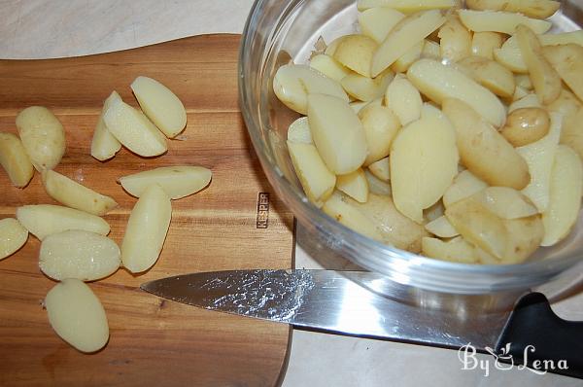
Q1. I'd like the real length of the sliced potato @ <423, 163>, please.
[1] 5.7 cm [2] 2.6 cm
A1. [1] 5.7 cm

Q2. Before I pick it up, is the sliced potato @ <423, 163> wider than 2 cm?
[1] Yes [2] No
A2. [1] Yes

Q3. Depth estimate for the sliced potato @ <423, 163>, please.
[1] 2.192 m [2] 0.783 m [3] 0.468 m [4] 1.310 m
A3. [3] 0.468 m

